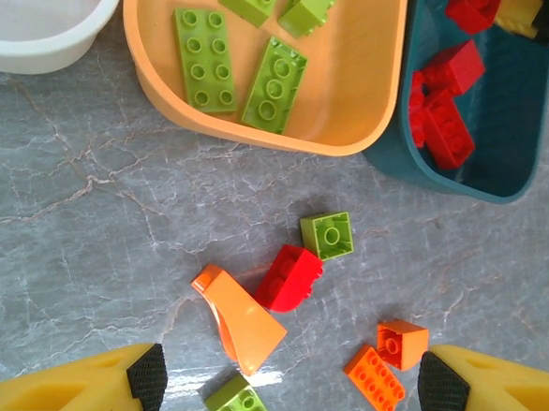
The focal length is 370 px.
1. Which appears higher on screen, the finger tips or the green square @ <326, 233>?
the green square @ <326, 233>
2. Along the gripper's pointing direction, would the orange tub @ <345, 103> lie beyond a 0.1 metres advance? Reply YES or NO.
YES
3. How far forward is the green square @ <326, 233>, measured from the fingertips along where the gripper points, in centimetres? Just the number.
18.0
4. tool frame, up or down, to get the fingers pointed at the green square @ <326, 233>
down
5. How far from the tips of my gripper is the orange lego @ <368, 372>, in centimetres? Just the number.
24.5
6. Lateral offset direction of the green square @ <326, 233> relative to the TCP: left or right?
right
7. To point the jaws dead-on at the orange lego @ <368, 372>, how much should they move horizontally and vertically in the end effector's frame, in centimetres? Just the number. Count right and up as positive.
6.5, -17.6
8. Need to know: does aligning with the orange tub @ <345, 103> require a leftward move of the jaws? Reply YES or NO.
NO
